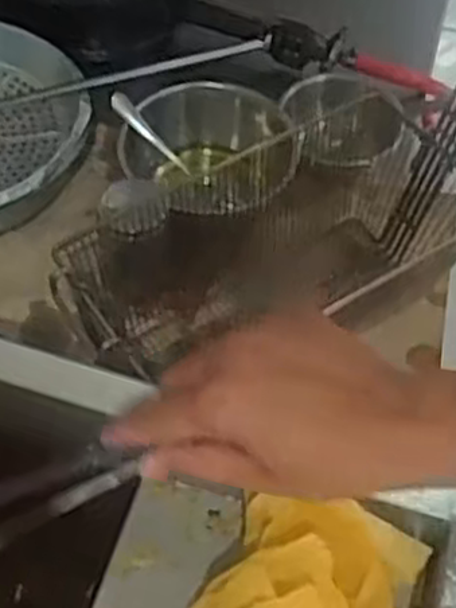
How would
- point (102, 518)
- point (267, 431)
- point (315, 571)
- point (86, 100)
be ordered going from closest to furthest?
point (267, 431)
point (315, 571)
point (102, 518)
point (86, 100)

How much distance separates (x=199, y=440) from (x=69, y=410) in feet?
0.591

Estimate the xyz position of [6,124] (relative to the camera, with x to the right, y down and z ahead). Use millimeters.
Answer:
(-230, -186, 950)

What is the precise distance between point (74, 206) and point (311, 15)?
53.60 inches

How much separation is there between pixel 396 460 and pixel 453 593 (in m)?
0.164

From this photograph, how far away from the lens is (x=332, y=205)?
0.947 meters

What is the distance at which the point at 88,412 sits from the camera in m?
0.612

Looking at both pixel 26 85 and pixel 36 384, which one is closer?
pixel 36 384

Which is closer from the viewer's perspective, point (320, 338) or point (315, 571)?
point (320, 338)

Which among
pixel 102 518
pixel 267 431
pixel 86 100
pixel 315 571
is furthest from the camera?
pixel 86 100

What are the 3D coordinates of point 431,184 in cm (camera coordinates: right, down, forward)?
(18.5, -10.9, 84.9)

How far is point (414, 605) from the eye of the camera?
61.7 centimetres

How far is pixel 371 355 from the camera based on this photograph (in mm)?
457

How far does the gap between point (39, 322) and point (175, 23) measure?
15.90 inches

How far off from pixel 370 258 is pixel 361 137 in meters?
0.144

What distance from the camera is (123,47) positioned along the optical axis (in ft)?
3.450

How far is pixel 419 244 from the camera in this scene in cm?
88.8

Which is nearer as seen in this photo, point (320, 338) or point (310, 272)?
point (320, 338)

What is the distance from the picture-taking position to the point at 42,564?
2.110ft

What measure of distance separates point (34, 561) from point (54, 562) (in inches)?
0.55

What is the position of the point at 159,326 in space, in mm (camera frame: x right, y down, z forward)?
(-63, 20, 859)

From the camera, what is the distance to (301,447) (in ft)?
1.443

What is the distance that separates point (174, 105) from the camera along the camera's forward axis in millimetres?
938
